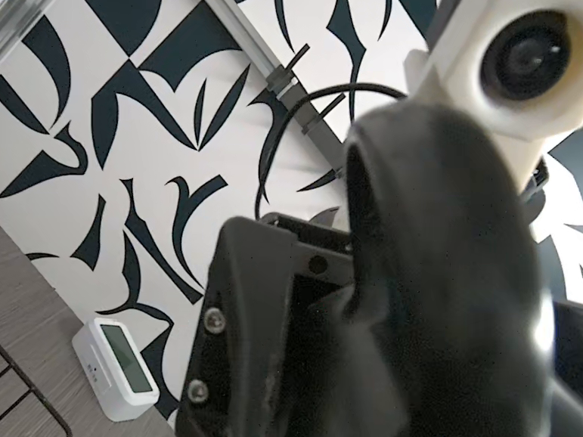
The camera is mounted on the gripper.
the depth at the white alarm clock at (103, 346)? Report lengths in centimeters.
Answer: 70.4 cm
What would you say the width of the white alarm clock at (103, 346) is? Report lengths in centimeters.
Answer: 7.9 cm
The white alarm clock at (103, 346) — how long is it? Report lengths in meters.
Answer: 0.143 m
